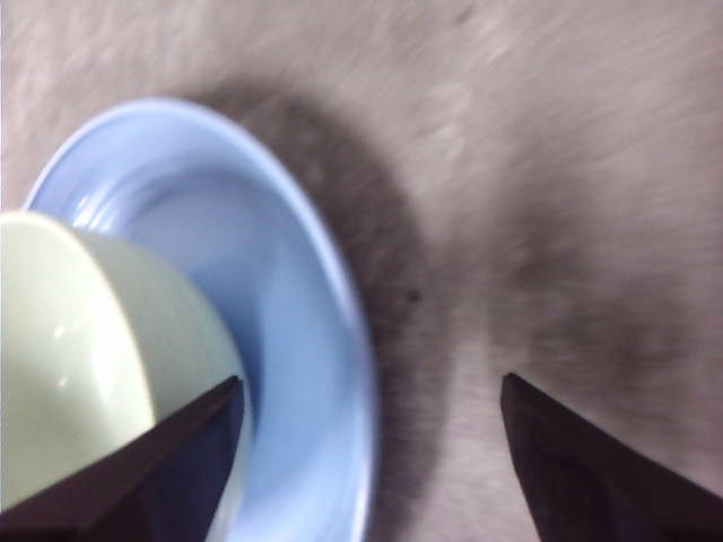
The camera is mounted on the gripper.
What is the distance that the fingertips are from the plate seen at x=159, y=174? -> 125 millimetres
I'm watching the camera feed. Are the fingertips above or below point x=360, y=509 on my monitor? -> above
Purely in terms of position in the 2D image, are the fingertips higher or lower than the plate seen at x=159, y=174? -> lower
